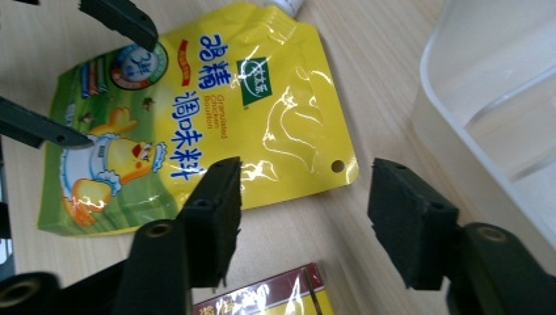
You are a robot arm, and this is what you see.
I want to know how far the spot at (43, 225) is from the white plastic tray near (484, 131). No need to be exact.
267 millimeters

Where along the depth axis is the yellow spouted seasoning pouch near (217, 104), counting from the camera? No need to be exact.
174 millimeters

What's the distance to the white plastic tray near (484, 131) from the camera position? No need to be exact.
149 millimeters

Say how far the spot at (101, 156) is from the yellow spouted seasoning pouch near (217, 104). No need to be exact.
79 millimeters

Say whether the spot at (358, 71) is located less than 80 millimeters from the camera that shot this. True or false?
false

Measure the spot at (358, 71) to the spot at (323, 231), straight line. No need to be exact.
100 millimeters

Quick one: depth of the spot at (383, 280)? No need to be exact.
143 millimeters

